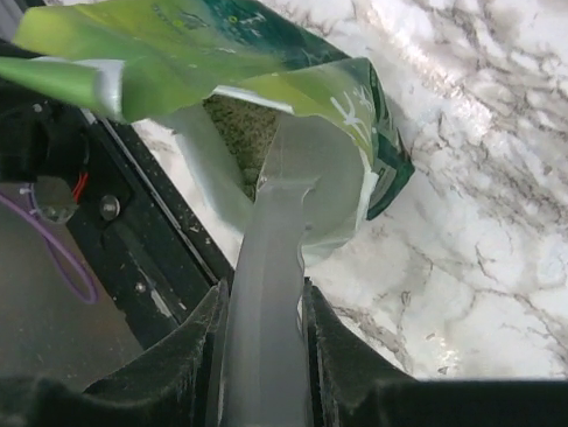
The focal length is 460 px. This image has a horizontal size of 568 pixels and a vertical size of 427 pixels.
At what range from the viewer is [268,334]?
0.121 meters

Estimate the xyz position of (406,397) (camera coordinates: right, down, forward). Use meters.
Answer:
(0.010, 0.014, 0.035)

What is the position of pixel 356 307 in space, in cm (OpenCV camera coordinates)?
(6.7, 8.7, 41.9)

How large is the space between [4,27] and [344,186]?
24.97 inches

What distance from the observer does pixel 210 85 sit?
203 mm

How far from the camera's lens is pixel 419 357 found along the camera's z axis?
0.394 m

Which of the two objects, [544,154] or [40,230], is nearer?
[544,154]

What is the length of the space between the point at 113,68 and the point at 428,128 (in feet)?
0.937

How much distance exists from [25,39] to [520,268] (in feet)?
1.207

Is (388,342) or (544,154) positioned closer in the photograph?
(544,154)

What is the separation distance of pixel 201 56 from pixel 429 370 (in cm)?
31.3

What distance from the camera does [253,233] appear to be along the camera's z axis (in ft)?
0.511

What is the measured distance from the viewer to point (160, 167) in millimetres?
516

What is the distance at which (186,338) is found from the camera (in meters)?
0.096

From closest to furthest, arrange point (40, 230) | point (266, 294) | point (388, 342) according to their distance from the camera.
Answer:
point (266, 294), point (388, 342), point (40, 230)

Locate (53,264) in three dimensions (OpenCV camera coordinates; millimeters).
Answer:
(-299, 66, 591)

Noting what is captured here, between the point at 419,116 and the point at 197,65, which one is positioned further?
the point at 419,116

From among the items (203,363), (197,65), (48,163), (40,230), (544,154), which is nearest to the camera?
(203,363)

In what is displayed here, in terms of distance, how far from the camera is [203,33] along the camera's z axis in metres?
0.279

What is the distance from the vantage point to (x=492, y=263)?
0.368 m

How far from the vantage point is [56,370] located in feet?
1.947

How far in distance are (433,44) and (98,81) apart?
1.008 feet

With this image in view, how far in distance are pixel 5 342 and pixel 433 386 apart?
0.748 meters
